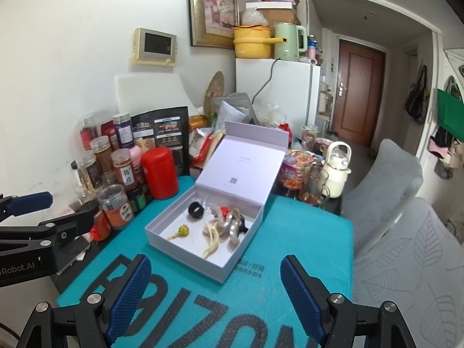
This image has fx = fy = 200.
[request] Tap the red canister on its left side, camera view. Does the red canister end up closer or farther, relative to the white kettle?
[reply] closer
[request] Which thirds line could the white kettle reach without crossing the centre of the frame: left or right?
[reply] right
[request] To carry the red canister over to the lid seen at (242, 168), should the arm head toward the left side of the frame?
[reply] no
